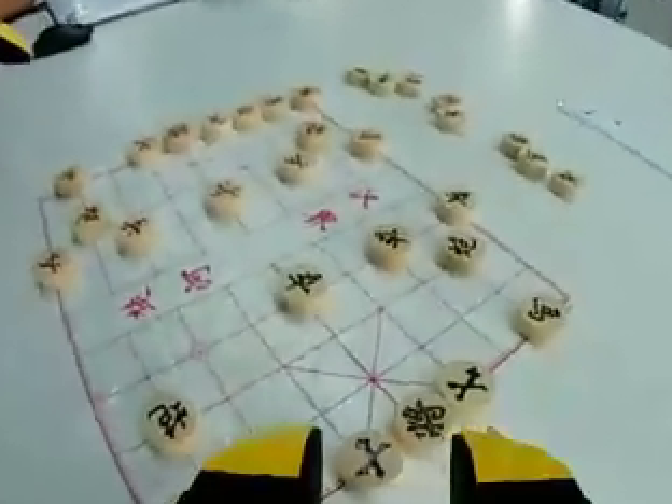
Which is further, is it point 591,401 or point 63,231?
point 63,231

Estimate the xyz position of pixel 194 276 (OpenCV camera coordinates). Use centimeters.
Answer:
(-8.0, 1.5, 25.0)

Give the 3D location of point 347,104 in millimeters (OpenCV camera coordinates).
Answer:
(9, -133, 397)

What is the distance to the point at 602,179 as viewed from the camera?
328 millimetres

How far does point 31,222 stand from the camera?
27.8cm

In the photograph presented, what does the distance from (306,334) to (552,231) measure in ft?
0.588

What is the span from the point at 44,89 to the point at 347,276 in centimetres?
45.0

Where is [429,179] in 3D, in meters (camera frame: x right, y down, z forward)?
(0.067, -0.052, 0.319)

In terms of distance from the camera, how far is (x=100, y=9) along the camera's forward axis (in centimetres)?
62.9

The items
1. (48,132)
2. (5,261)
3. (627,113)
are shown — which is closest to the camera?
(5,261)

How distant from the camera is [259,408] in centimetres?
19.7

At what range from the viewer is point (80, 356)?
209mm

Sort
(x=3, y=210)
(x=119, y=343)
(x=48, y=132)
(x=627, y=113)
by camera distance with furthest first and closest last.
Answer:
(x=627, y=113)
(x=48, y=132)
(x=3, y=210)
(x=119, y=343)

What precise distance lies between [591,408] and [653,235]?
0.169 m

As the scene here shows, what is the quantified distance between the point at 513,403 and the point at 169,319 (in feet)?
0.587

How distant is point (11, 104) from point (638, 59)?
3.034ft

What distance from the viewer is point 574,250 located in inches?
10.63

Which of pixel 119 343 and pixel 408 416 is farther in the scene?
pixel 119 343

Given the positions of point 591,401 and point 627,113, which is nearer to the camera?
point 591,401

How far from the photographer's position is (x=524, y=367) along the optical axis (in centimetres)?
21.1

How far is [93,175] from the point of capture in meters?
0.317

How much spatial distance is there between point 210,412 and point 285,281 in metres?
0.079

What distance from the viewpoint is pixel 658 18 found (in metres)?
2.153
